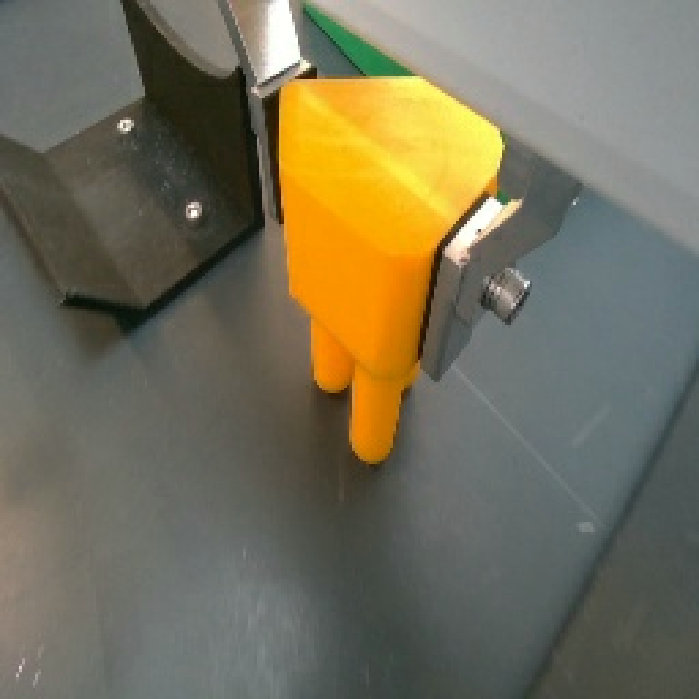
[request] How far apart are point (539, 599) and point (181, 233) in real space, point to point? Round it.
[reply] 22 centimetres.
[request] Need to know if point (53, 593) is further from the camera than point (181, 233).
[reply] Nope.
[request] I wonder if point (86, 626) is further away from the camera than point (670, 189).
[reply] Yep.
[request] how far between point (670, 189) and point (99, 45)
Round it.
[reply] 38 centimetres.
[request] Point (99, 45) is how far from the camera? Round it.
[reply] 32 centimetres.
[request] At what distance from the camera does point (539, 599) appear? Round it.
[reply] 17 centimetres.
[request] What's the distance to point (124, 539) from the camera position? Round it.
[reply] 17 centimetres.
